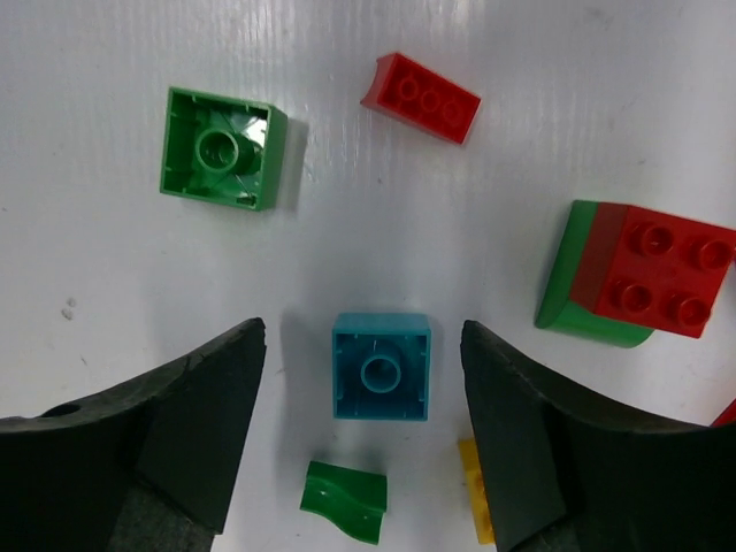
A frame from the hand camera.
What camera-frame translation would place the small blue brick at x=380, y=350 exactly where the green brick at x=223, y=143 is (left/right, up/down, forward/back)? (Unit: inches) left by 1.9, up by 2.6, back by 0.3
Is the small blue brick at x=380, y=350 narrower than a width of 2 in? yes
